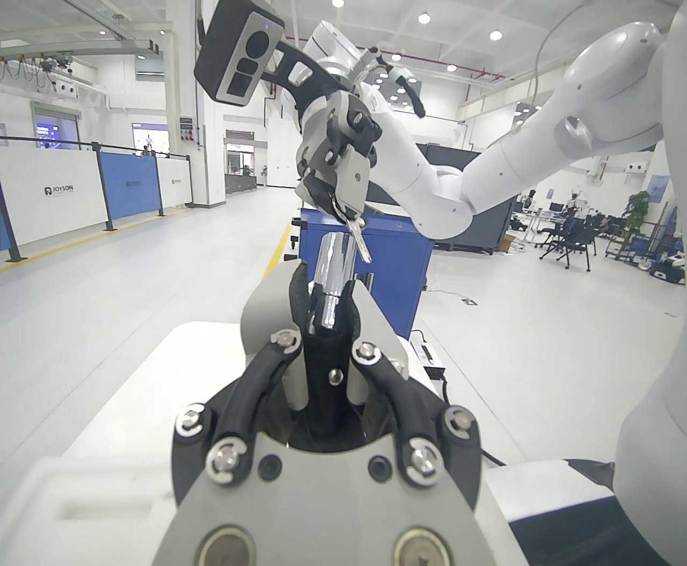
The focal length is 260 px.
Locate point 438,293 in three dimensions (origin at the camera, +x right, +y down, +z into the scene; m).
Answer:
(1.152, 0.058, 2.692)

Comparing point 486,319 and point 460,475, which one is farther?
point 486,319

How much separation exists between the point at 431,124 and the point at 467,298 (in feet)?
19.023

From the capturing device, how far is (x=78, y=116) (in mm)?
4393

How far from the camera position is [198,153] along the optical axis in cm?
517.1

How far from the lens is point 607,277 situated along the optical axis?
149.19 inches

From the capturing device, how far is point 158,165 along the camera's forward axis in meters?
4.533

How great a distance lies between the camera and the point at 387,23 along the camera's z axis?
4648 millimetres

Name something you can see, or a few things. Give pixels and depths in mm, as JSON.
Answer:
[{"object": "lock", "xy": [334, 267], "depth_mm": 117}]

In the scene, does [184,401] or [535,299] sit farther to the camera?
[535,299]

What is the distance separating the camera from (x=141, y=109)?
5.127 m

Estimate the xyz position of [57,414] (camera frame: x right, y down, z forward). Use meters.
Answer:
(-1.133, 0.527, 0.975)

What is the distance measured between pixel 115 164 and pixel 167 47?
7.844ft

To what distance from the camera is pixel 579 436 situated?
1.164 meters

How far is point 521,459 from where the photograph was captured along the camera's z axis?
3.446 ft

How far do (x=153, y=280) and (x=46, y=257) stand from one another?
146.8 centimetres

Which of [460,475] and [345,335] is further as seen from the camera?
[345,335]

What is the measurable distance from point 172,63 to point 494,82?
6981 mm
